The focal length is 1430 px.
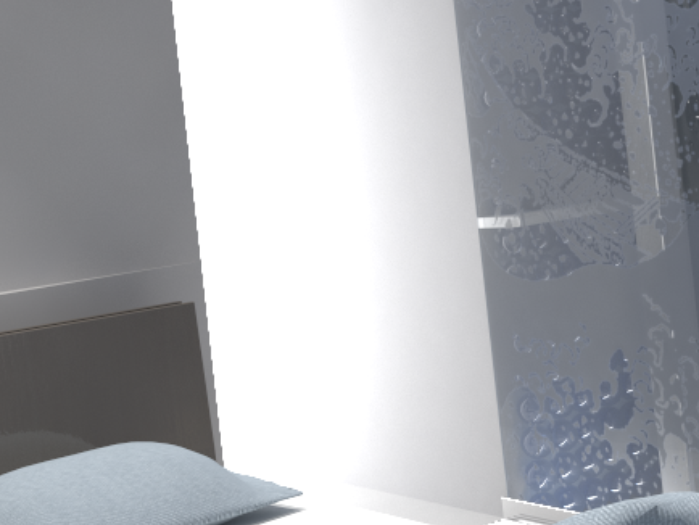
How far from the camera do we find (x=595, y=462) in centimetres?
399

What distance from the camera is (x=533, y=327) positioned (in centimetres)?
410

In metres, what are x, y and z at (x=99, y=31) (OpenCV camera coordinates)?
(-0.62, -0.58, 3.50)

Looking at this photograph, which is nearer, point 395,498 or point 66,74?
point 66,74

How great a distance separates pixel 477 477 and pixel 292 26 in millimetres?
1631

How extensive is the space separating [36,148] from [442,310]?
1.53 metres

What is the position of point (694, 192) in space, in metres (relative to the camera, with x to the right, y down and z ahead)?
(0.85, -0.17, 3.58)

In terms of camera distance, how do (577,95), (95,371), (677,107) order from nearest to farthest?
(95,371) → (677,107) → (577,95)

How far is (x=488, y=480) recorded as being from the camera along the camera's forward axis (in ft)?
14.4

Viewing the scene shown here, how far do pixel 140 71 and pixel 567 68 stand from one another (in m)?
1.15

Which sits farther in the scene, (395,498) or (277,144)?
(277,144)

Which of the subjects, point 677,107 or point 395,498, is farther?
point 395,498

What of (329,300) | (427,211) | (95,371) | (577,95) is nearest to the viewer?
(95,371)

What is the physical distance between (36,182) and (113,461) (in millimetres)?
846

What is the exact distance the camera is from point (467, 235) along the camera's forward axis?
430 cm

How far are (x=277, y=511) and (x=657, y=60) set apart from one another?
152 cm

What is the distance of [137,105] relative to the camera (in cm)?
357

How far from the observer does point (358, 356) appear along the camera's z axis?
190 inches

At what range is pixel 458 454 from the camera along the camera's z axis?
14.7ft

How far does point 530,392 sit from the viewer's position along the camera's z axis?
4147 mm

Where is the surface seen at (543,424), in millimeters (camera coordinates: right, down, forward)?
(545, 455, 4123)

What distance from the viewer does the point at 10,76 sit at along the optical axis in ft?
11.0

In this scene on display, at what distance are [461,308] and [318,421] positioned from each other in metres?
0.92
